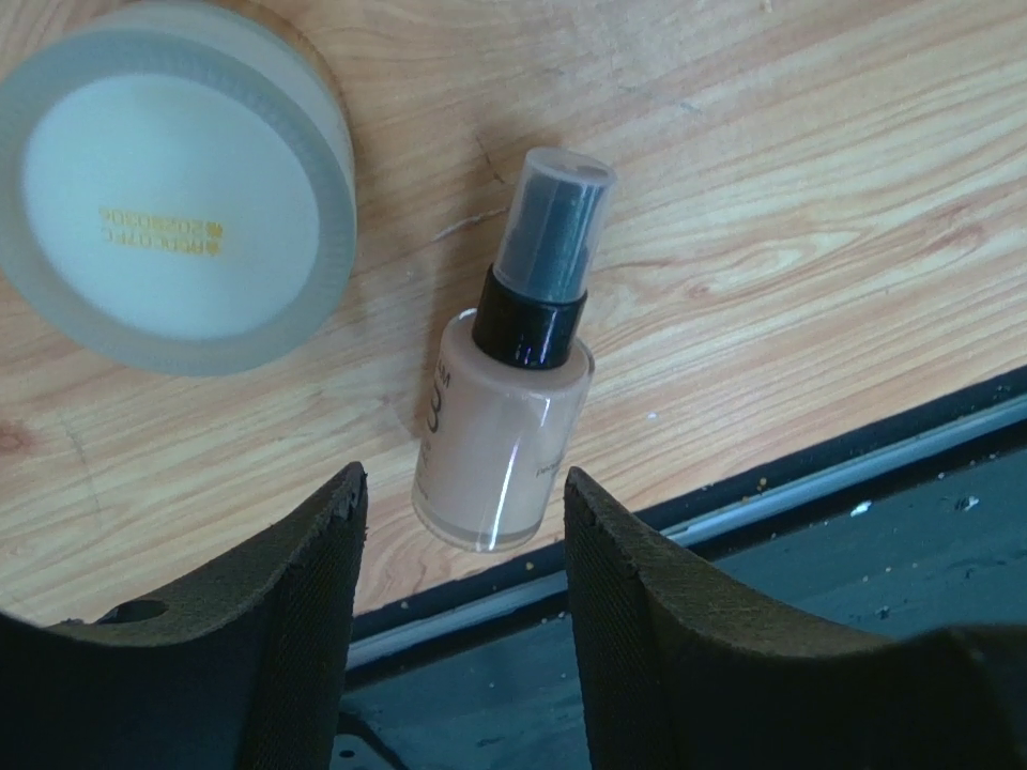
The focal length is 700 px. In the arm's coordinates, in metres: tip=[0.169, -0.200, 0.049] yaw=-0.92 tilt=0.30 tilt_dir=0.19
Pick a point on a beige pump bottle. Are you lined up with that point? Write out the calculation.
Beige pump bottle: pixel (517, 365)
Going straight down, the gripper lands at: (455, 437)
Gap right in the picture: about 0.014 m
Gap up in the picture: about 0.018 m
Picture right, in the arm's axes = (cos(yaw), sin(yaw)) = (cos(-0.92), sin(-0.92)) = (0.606, -0.796)
Picture up, in the arm's axes = (-sin(yaw), cos(yaw)) = (0.796, 0.606)
Move = gap right * picture right + gap up * picture up = 0.014 * (0.606, -0.796) + 0.018 * (0.796, 0.606) = (0.023, 0.000) m
Goal = tip + move = (0.169, -0.200) + (0.023, 0.000) = (0.192, -0.200) m
Length of the move = sqrt(0.023^2 + 0.000^2) = 0.023 m
Lined up (within 0.02 m)? 0.023 >= 0.02, so no
